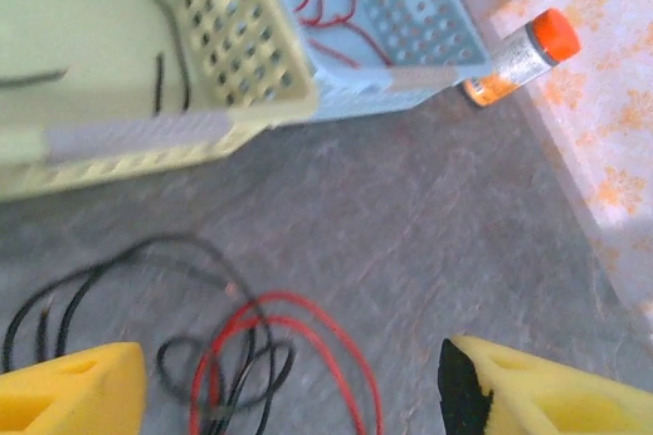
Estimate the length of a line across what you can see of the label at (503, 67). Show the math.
True size ≈ 8.0 cm
Opposite edges: (465, 92), (536, 48)
Apparent size = √((536 - 465)² + (92 - 48)²) = 84 px
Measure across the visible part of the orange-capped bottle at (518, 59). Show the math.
True size ≈ 4.8 cm
Opposite edges: (505, 39), (532, 79)
Apparent size = √((532 - 505)² + (79 - 39)²) = 48 px
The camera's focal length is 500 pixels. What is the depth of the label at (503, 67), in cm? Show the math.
Depth = focal length × true size / apparent size = 500 × 8.0 / 84 = 47.6 cm
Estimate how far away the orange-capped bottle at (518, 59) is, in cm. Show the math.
Depth = focal length × true size / apparent size = 500 × 4.8 / 48 = 50.0 cm
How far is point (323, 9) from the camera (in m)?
0.44
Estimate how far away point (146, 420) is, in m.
0.23
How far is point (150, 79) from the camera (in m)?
0.30
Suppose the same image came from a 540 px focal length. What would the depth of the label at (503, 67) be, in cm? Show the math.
Depth = focal length × true size / apparent size = 540 × 8.0 / 84 = 51.4 cm
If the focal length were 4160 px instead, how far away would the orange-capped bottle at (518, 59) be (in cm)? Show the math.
Depth = focal length × true size / apparent size = 4160 × 4.8 / 48 = 416.0 cm
